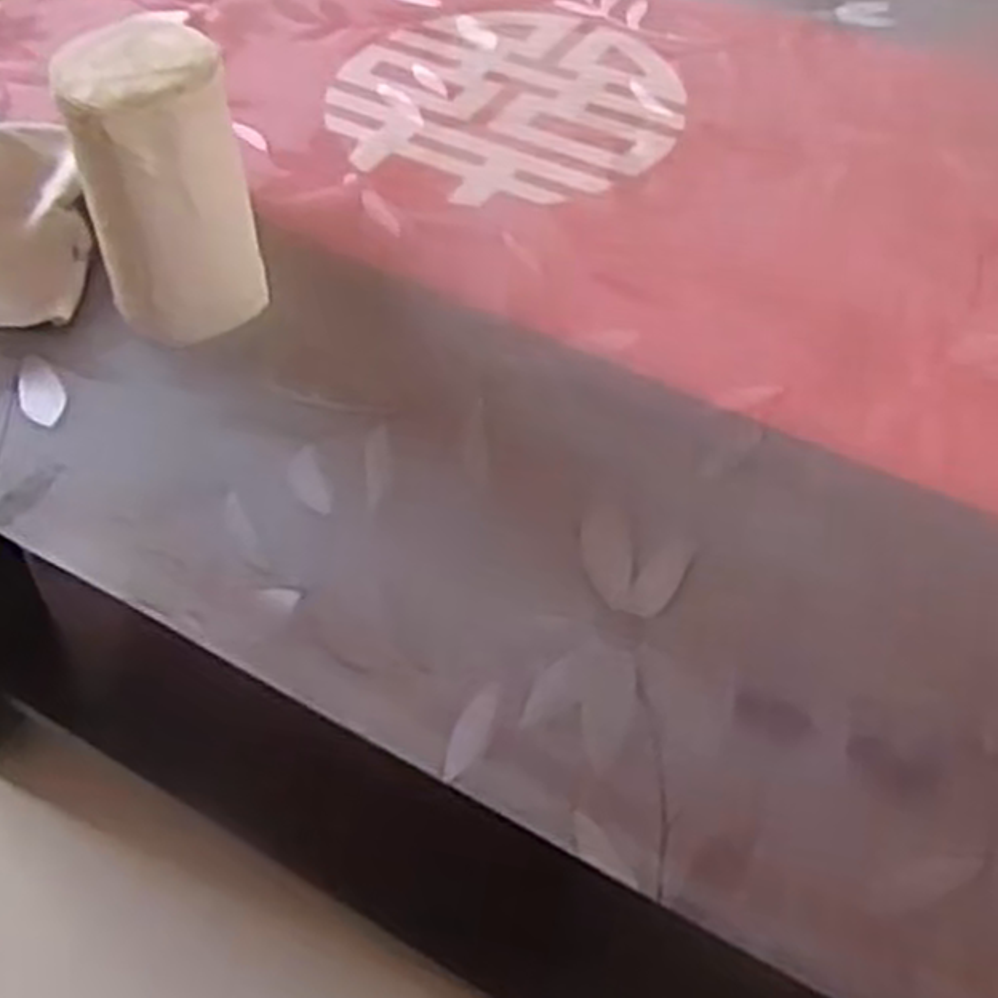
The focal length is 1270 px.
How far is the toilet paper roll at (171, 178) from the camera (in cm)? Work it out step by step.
Edges: (119, 20), (212, 339)
True span ≈ 14.2 cm
Span in the image = √((212 − 119)² + (339 − 20)²) = 332 px
Distance from the camera = focal length × true span / span in the image = 1270 × 14.2 / 332 = 54.3 cm
